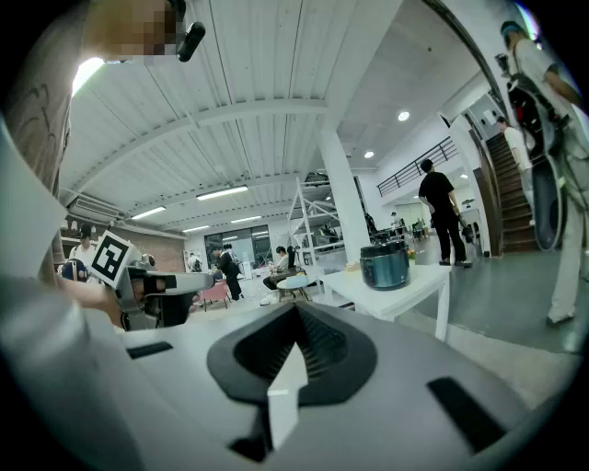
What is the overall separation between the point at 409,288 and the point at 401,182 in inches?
303.30

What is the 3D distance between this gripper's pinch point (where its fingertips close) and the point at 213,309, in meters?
3.635

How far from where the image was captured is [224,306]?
285.5 centimetres

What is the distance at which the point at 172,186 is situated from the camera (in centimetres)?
249.9

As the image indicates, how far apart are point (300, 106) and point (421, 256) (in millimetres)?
1994

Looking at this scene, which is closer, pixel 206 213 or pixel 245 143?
pixel 245 143

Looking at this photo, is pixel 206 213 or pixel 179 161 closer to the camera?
pixel 179 161

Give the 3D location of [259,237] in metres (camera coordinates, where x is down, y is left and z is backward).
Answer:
(0.190, 1.375, -5.463)

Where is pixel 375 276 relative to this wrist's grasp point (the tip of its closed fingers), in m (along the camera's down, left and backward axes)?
(0.161, -0.405, -0.503)

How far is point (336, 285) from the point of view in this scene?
916mm

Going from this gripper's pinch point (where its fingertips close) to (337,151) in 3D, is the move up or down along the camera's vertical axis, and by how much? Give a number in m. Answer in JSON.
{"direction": "up", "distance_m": 1.203}

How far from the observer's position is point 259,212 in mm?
5025

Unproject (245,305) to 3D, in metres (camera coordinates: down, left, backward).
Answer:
(1.632, 1.094, -2.796)

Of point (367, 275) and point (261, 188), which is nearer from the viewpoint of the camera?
point (367, 275)

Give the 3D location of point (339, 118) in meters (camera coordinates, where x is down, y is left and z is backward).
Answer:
(-1.584, -0.618, -1.533)

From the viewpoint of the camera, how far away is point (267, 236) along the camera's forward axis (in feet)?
17.995

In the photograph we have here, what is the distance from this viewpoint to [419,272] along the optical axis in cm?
62.8

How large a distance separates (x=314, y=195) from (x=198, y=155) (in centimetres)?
214.9

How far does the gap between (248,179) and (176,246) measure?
4.523 meters

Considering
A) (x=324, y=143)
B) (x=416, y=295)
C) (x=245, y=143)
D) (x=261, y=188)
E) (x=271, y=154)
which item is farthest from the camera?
(x=261, y=188)

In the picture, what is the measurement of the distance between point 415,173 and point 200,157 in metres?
7.905

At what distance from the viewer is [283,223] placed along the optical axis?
18.011 feet

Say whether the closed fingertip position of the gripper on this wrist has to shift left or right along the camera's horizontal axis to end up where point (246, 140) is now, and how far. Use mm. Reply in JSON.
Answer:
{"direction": "left", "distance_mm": 780}

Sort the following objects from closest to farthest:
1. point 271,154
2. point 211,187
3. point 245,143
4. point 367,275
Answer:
point 367,275 < point 245,143 < point 271,154 < point 211,187

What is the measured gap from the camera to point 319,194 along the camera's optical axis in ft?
7.454

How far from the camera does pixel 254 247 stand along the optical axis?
538.3 centimetres

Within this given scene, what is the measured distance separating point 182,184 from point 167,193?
670mm
